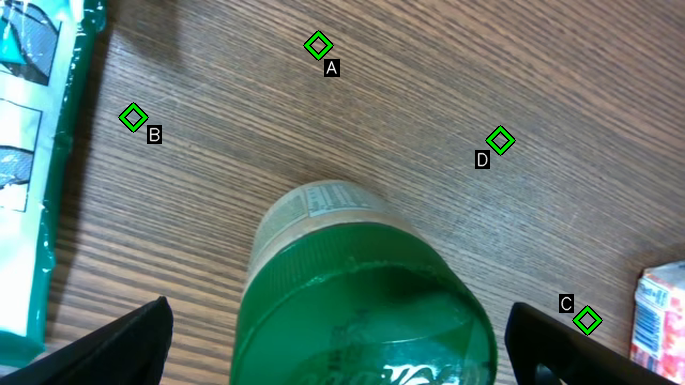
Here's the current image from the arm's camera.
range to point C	19.8 cm.
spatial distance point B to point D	15.9 cm.
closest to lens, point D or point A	Point A.
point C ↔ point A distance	21.0 cm.
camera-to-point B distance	13.6 cm.
